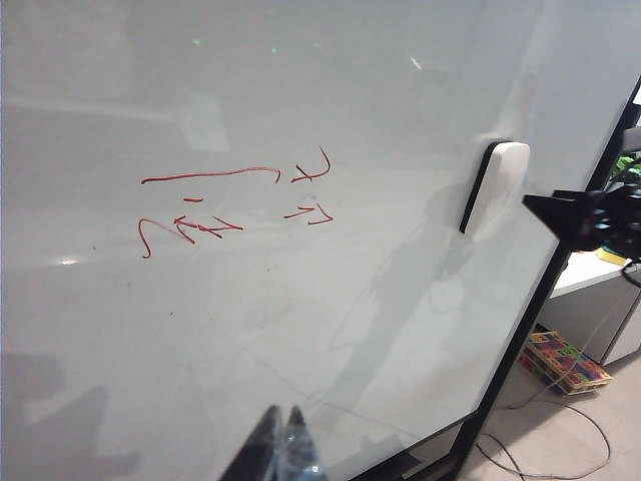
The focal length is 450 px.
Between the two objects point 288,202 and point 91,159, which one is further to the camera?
point 288,202

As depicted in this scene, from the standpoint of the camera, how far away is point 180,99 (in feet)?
1.01

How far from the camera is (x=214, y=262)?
38.6cm

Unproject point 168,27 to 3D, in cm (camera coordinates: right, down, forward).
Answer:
(-9.9, -13.3, 28.4)

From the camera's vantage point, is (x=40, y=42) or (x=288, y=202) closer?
(x=40, y=42)

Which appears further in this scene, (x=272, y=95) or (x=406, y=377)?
(x=406, y=377)

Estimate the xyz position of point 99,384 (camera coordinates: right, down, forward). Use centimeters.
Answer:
(-18.7, 11.7, 37.4)

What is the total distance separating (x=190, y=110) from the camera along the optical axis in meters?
0.32

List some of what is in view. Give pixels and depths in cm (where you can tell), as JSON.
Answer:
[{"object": "eraser", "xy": [496, 185]}, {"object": "writing", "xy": [211, 174], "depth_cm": 34.6}, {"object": "colourful box", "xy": [564, 360]}]

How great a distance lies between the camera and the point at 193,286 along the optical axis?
0.38 meters

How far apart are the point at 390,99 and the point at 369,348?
1.062ft

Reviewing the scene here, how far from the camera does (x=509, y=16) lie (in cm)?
46.0

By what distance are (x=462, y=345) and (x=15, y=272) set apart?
653 mm

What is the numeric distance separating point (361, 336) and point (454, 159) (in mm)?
241

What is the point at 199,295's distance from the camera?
392 millimetres

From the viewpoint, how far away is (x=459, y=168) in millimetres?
530

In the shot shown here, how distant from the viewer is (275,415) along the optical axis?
1.772 ft

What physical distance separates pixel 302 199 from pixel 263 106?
96 mm
